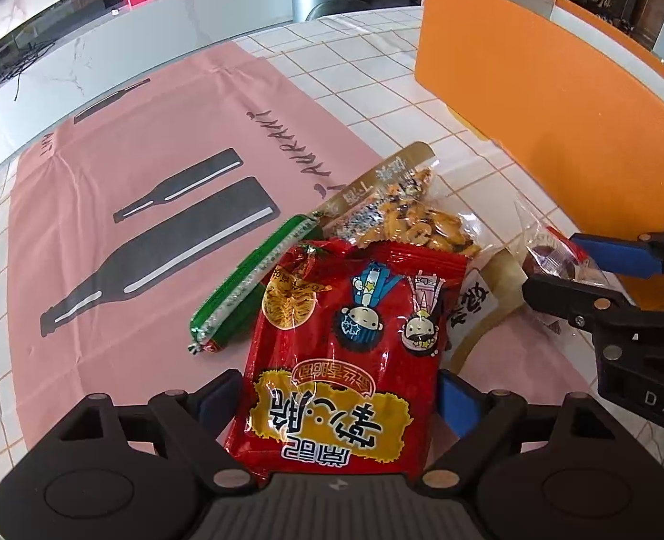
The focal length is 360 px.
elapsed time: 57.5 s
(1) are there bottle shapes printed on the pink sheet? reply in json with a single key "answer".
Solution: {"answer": "yes"}
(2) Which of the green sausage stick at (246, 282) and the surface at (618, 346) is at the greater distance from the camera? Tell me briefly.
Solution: The green sausage stick at (246, 282) is further away.
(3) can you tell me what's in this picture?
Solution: a black gripper is at a red snack packet with cartoon figures on it, with other small snacks, a pink sheet printed with dark bottles and an orange box-like object on a white tiled-pattern surface.
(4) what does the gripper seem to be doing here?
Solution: it seems to be picking up a snack packet from a small pile.
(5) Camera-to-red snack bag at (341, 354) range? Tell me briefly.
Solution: Approximately 5.1 in.
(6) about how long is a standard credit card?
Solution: a standard credit card is about 8.6 centimetres long.
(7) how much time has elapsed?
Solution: 57.5 seconds
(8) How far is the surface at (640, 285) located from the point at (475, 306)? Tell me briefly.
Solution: About 5.5 in, straight-line.
